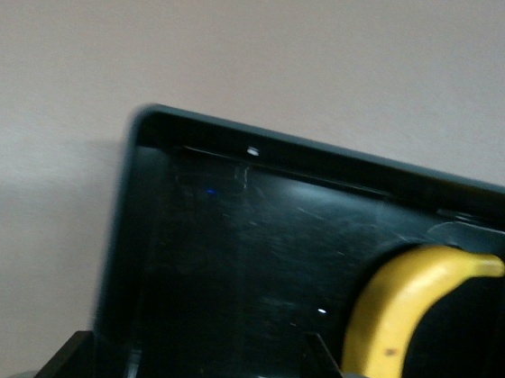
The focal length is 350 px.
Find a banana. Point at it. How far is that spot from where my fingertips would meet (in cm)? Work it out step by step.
Where the fingertips would meet: pixel (197, 351), depth ~ 16.4 cm
Banana: pixel (408, 285), depth ~ 25.1 cm
Ahead = object depth - fingertip depth = 25.1 - 16.4 = 8.7 cm
Right of the fingertips ~ 14.7 cm
Down from the fingertips ~ -1.4 cm
Total distance = sqrt(ahead**2 + right**2 + down**2) = sqrt(8.7**2 + 14.7**2 + (-1.4)**2) = 17.1 cm
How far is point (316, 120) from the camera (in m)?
0.274
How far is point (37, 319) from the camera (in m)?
0.291
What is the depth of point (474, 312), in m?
0.290
